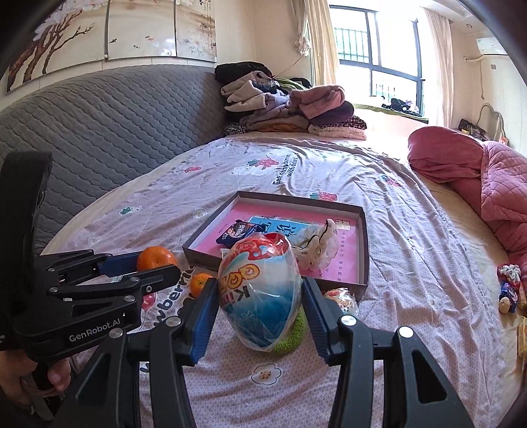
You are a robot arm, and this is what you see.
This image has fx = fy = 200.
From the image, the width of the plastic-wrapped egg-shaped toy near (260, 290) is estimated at 1.7 in.
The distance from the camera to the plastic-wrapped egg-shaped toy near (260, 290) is 3.6 in.
